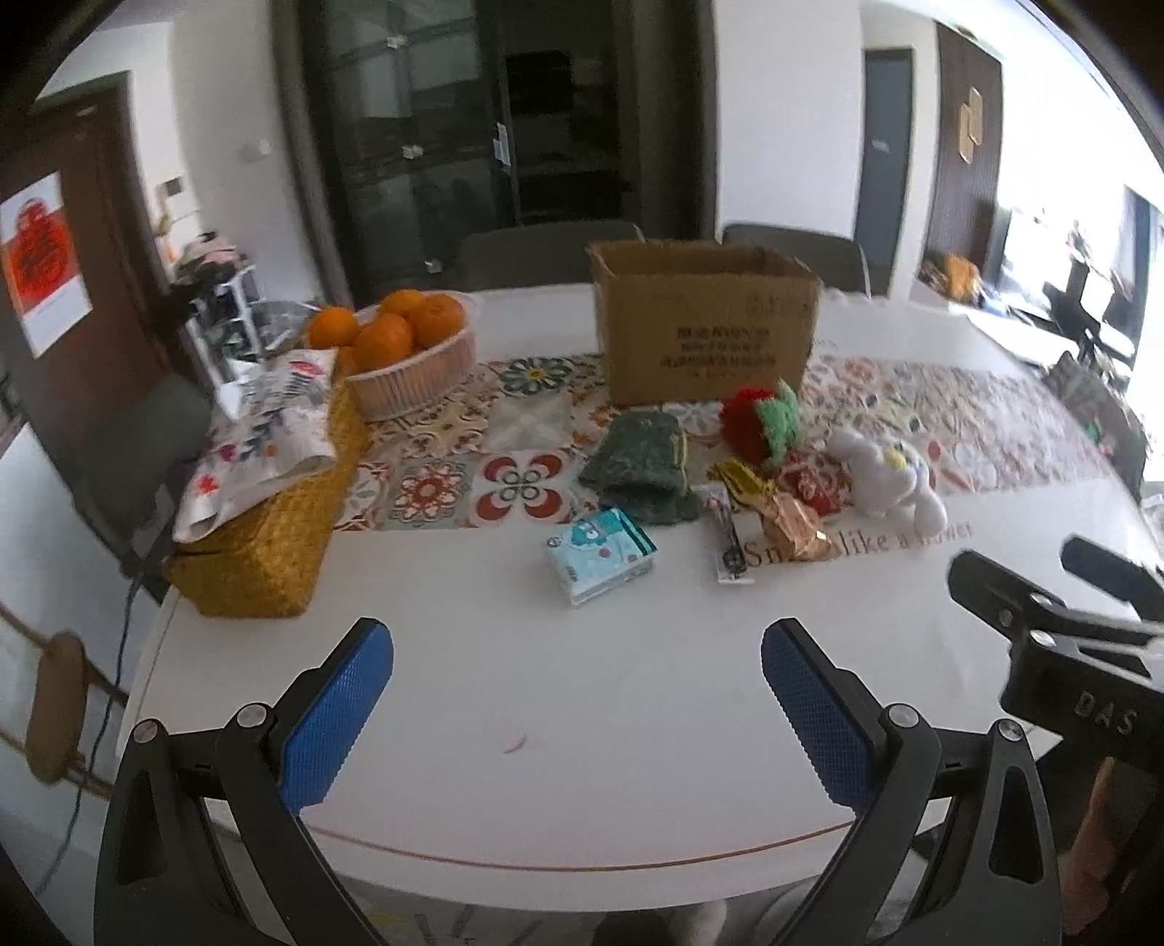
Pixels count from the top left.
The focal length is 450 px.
Find the true width of the blue cartoon tissue pack at column 596, row 553. Report lengths in inches. A rough figure will do. 3
Which has more distance from the camera: the blue cartoon tissue pack at column 596, row 553 or the cardboard box at column 692, row 320? cardboard box
Calculate the distance from the blue cartoon tissue pack at column 596, row 553 to the cardboard box at column 692, row 320. Report lengths in inches. A rough figure will do. 10
